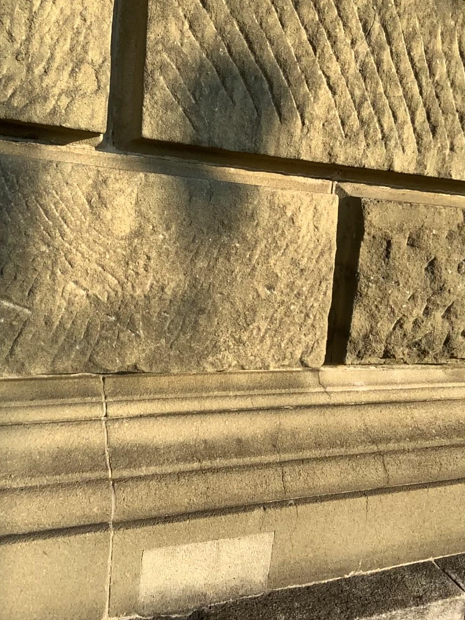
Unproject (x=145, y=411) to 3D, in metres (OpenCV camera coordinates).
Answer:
(-0.20, 0.24, 1.37)

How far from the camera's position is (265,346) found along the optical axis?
4.63 feet

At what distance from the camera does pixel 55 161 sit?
1.18 metres

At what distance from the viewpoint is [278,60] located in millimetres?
1275

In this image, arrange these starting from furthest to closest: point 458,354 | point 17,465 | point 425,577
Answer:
point 458,354, point 425,577, point 17,465

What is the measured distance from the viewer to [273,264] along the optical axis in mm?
1386

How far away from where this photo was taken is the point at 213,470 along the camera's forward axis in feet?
4.40

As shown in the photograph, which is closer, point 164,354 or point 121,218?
point 121,218

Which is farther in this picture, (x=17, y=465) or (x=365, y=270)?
(x=365, y=270)

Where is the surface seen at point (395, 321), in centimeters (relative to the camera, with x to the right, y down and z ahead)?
(44, 3, 157)

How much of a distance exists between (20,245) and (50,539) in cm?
60

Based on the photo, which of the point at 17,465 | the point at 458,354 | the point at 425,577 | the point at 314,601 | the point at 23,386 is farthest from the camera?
the point at 458,354

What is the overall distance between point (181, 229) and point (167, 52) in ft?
1.19

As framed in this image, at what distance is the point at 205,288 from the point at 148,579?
0.66 metres

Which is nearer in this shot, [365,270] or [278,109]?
[278,109]

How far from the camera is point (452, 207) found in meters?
1.54

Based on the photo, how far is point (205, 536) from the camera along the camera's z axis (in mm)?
1324

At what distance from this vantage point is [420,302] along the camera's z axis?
5.18ft

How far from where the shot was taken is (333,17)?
131cm

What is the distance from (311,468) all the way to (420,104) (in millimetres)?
947

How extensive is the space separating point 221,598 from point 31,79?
1201mm

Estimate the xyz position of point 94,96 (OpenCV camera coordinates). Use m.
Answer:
(-0.28, -0.43, 1.15)

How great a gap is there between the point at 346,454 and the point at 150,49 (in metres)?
1.06
